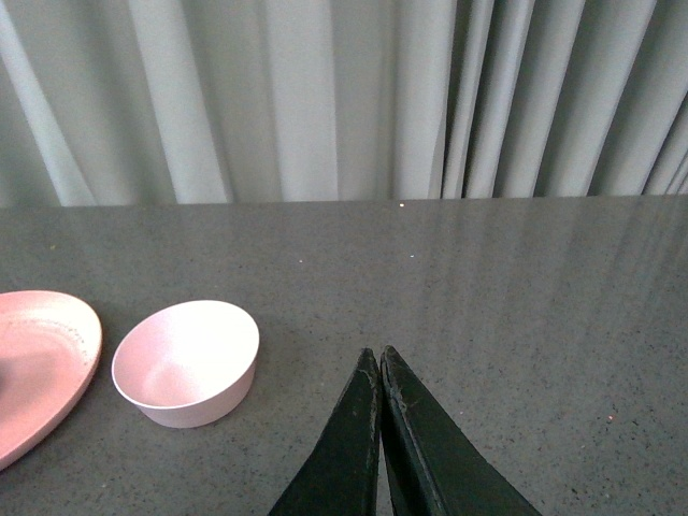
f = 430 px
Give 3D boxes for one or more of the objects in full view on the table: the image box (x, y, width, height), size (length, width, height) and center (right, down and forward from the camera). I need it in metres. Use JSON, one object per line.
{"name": "pink bowl", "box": [112, 300, 147, 128], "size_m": [0.116, 0.111, 0.041], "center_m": [-0.129, 0.092, 0.367]}

